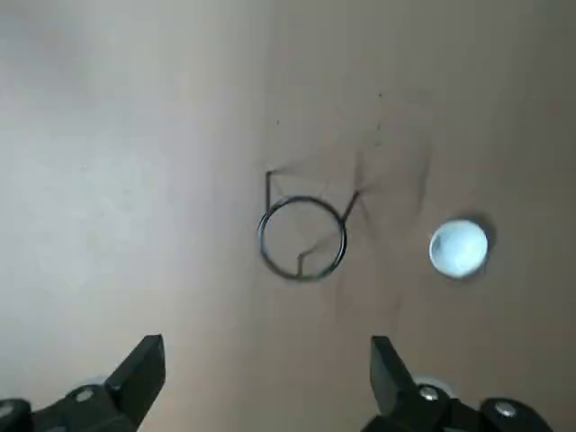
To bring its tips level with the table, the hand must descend 0.287 m.
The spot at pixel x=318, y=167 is 0.000 m above the table.
